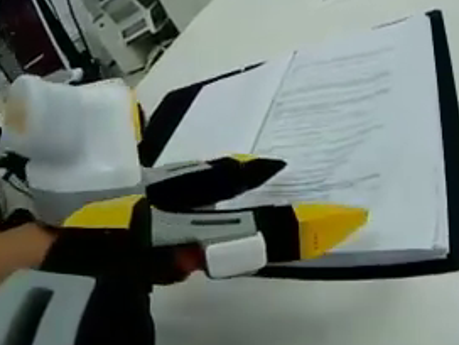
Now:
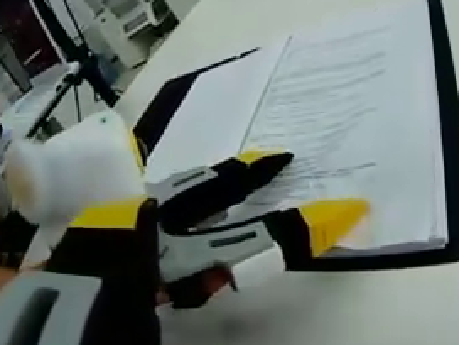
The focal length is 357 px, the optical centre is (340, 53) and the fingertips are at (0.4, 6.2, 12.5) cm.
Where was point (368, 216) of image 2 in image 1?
[368, 223]
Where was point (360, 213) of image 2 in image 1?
[360, 220]
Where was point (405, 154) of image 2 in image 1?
[408, 167]
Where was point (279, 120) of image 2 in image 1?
[284, 133]
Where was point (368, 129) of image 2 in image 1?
[374, 144]
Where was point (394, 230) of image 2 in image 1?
[396, 238]
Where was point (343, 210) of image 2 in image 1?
[338, 213]
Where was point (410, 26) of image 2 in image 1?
[414, 45]
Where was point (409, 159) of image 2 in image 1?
[412, 172]
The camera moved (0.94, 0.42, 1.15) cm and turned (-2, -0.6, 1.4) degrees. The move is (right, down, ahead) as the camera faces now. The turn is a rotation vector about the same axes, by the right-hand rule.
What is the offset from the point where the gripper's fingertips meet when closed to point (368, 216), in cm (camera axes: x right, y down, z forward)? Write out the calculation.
Same point in image 1: (368, 223)
Lens distortion: too large to triangulate
Depth by eye ≈ 20.7 cm
Right of the camera ≈ 1.8 cm
Down from the camera ≈ 10.2 cm
From the fingertips = (right, down, depth) − fingertips = (1.8, 10.2, 20.7) − (0.4, 6.2, 12.5) = (1.4, 4.0, 8.2) cm
Between the fingers? no
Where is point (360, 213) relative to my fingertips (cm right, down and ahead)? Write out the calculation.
Same point in image 1: (360, 220)
Lens distortion: too large to triangulate
Depth by eye ≈ 20.7 cm
Right of the camera ≈ 1.3 cm
Down from the camera ≈ 10.0 cm
From the fingertips = (right, down, depth) − fingertips = (1.3, 10.0, 20.7) − (0.4, 6.2, 12.5) = (0.9, 3.8, 8.2) cm
Between the fingers? no
